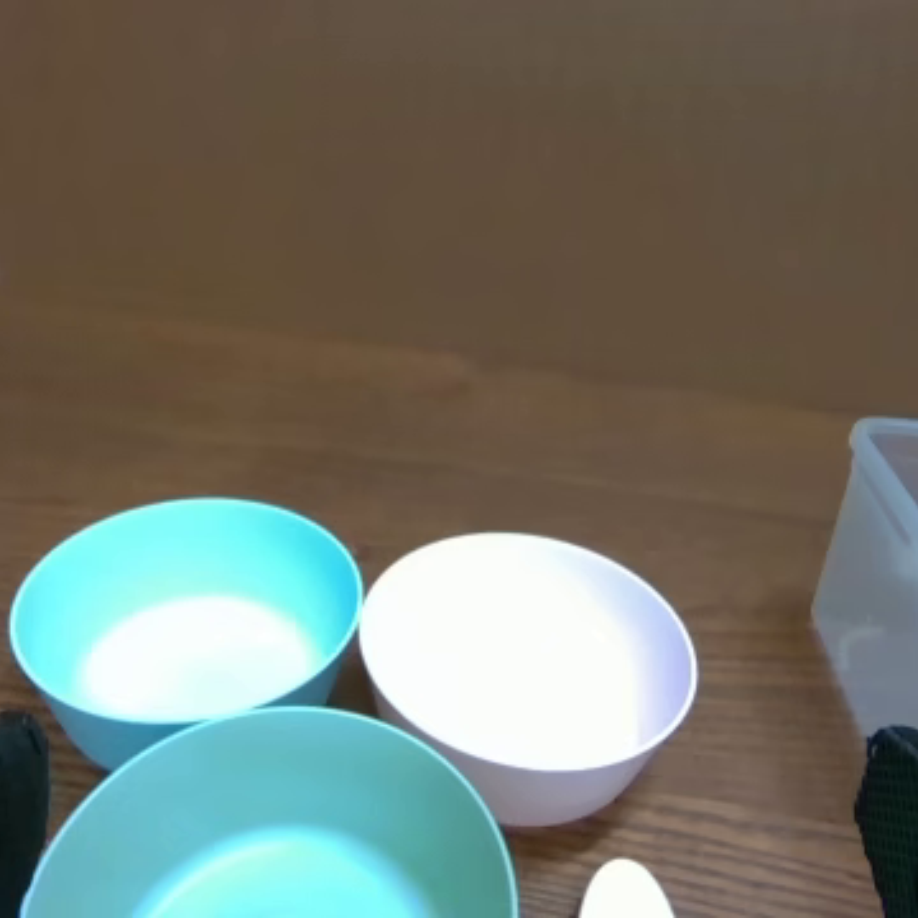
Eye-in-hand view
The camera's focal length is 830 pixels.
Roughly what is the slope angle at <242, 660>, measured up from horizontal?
1°

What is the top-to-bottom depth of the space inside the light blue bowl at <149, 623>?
5 cm

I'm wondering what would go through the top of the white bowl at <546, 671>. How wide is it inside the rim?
12 cm

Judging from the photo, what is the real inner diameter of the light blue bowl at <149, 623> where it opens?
12 cm

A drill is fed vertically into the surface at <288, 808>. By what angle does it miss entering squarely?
66°

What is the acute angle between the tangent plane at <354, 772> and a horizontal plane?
71°

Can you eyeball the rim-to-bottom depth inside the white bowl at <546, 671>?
5 cm

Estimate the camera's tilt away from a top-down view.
60°

